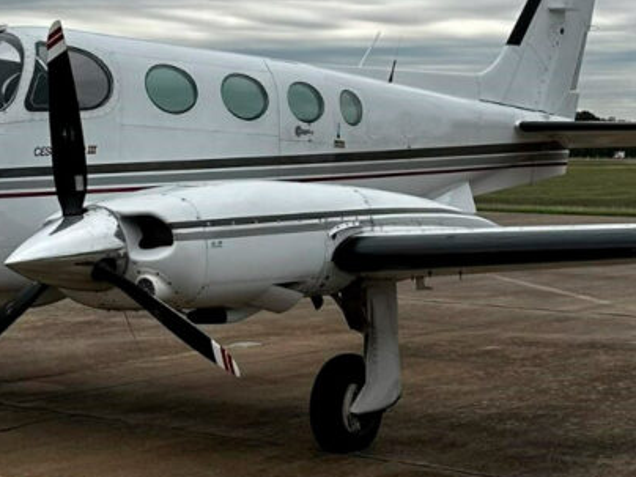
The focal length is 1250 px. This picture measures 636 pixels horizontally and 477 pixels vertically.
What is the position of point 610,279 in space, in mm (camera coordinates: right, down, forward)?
(4426, 617, 18968)

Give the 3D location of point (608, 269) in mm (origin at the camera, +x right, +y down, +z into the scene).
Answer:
(4635, 499, 19966)

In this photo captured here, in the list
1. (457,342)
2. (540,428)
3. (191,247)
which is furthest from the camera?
(457,342)

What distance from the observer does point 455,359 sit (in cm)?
1181

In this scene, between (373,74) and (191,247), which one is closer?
(191,247)

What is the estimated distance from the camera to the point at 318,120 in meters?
10.4

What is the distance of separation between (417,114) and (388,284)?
3487 millimetres

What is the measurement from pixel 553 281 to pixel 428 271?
36.4 feet

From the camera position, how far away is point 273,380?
35.2 ft

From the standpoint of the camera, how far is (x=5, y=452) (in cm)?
804

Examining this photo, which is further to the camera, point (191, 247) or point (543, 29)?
point (543, 29)

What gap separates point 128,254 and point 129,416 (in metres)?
2.28

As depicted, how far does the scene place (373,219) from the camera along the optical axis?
8341 millimetres

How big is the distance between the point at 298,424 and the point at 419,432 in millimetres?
877

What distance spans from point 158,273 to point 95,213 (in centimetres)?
54

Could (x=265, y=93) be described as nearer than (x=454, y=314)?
Yes

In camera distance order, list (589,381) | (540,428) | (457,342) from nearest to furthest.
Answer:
(540,428) < (589,381) < (457,342)

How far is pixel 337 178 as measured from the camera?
1060cm

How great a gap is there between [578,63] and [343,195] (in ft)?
24.9

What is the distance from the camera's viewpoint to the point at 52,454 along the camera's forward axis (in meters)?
7.99

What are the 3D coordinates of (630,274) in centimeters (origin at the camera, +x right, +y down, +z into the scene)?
(485, 56, 1944)

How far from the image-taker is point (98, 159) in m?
8.76

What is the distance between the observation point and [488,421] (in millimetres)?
9052
